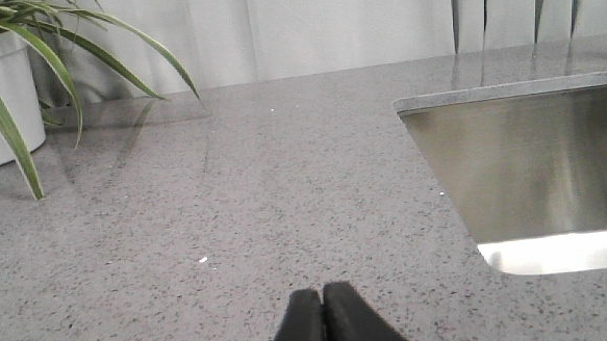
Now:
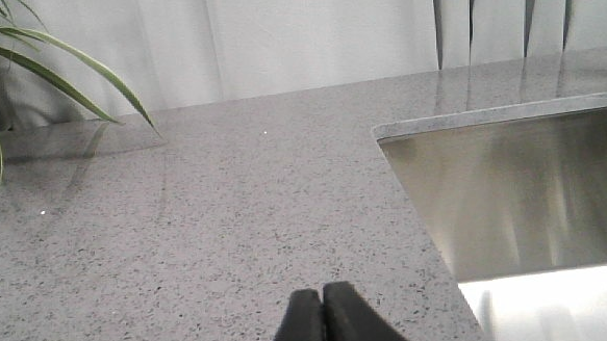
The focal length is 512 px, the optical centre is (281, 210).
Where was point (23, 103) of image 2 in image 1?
[81, 82]
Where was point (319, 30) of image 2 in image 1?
[346, 17]
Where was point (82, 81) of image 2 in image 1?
[133, 62]
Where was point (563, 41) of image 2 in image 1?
[571, 28]
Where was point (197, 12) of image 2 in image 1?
[237, 0]
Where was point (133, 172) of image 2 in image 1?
[183, 136]
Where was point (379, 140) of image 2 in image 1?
[399, 113]
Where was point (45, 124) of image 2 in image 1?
[99, 100]
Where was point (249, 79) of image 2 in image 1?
[281, 61]
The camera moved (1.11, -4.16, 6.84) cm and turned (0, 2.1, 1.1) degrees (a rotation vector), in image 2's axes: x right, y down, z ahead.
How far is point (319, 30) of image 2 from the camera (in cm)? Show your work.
Match in image 1: (346, 17)
Lens distortion: small
With the camera's turn undone = (346, 17) rotated by (0, -2.1, -1.1) degrees = (323, 17)
Disparity in y = 17 - 30 = -13 px
Pixels from centre = 17 - 210 = -193 px
Depth = (focal length * move down - pixels from centre * move ahead) / disparity = (512 * (-4.16) - (-193) * 6.84) / (-13) = (-2129.92 - (-1320.12)) / (-13) = -809.8 / (-13) = 62.3 cm
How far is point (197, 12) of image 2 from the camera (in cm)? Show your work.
Match in image 1: (237, 0)
Lens distortion: small
With the camera's turn undone = (237, 0) rotated by (0, -2.1, -1.1) degrees = (214, 0)
Disparity in x = 214 - 197 = 17 px
Pixels from centre = 214 - 281 = -67 px
Depth = (focal length * move right - pixels from centre * move ahead) / disparity = (512 * 1.11 - (-67) * 6.84) / 17 = (568.32 - (-458.28)) / 17 = 1026.6 / 17 = 60.4 cm
